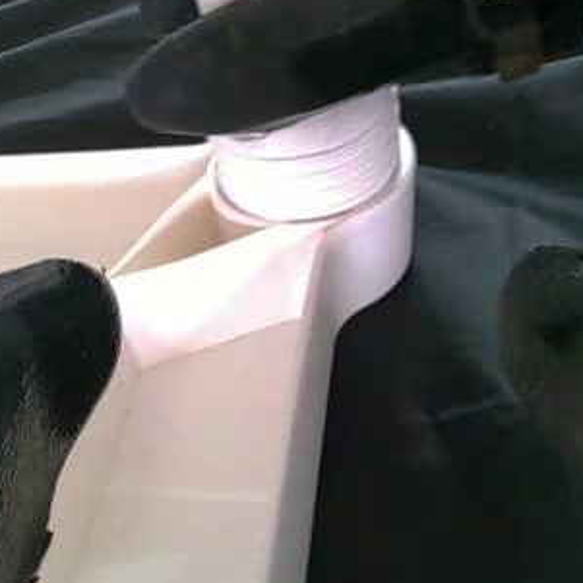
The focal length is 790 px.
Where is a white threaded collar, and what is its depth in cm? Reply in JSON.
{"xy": [310, 165], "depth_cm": 21.0}
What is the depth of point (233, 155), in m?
0.21
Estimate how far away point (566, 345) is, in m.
0.09
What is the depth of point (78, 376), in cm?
8.7
